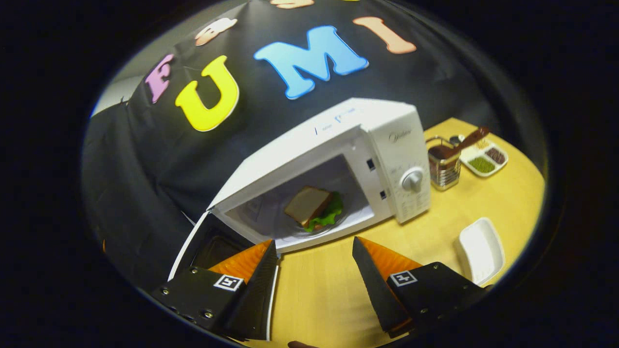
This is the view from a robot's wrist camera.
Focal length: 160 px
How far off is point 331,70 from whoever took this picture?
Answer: The depth is 0.430 meters.
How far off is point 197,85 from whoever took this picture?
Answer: The depth is 0.412 meters.
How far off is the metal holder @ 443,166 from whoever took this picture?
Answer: The depth is 0.244 meters.
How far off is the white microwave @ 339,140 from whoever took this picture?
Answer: The depth is 0.200 meters.
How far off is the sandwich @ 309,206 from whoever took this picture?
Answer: The depth is 0.375 meters.
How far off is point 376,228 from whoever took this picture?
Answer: The depth is 0.316 meters.
